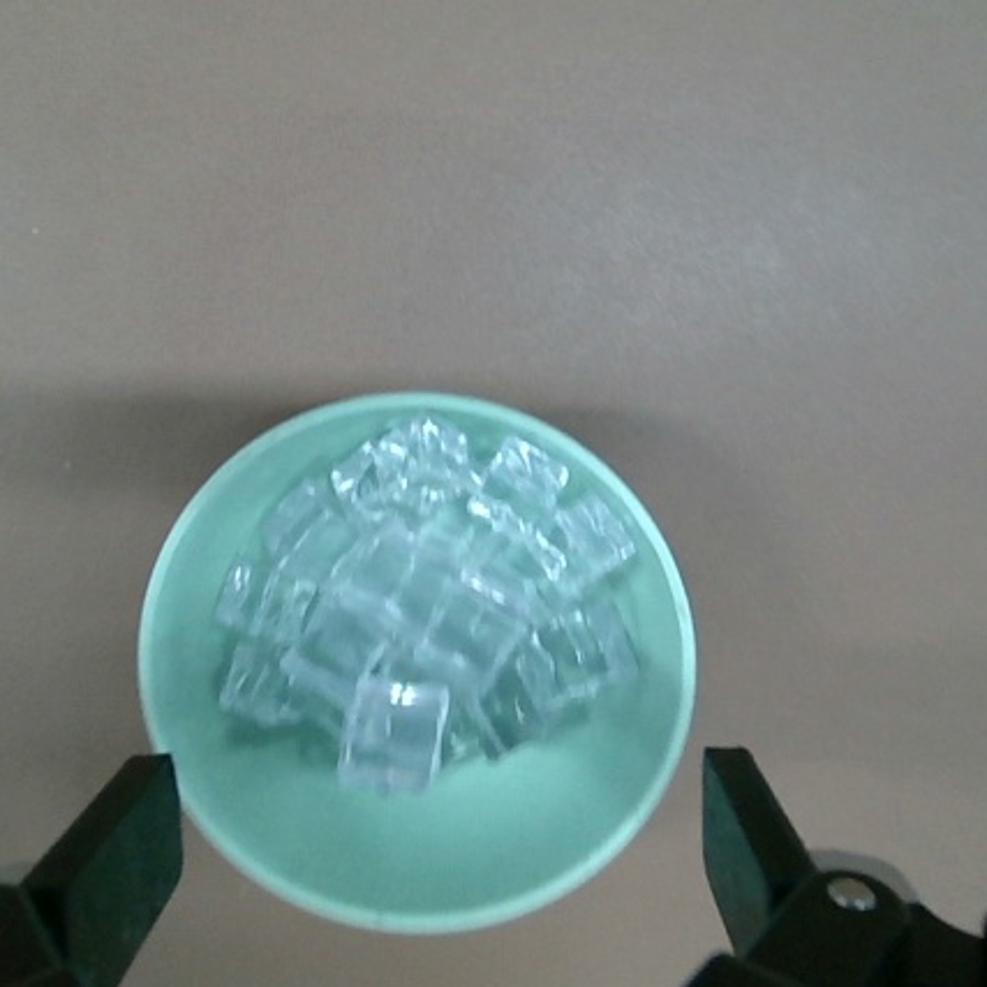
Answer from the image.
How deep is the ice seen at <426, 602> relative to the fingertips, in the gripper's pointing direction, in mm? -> About 76 millimeters along the axis.
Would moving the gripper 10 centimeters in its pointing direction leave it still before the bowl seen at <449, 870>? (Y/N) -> N
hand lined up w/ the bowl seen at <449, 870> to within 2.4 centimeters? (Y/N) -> N
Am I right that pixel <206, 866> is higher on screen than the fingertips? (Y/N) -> N.
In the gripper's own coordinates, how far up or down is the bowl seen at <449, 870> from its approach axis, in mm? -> It's 59 millimeters down.
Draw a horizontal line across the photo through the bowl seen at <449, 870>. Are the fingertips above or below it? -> The fingertips appear above the bowl seen at <449, 870> in the photo.
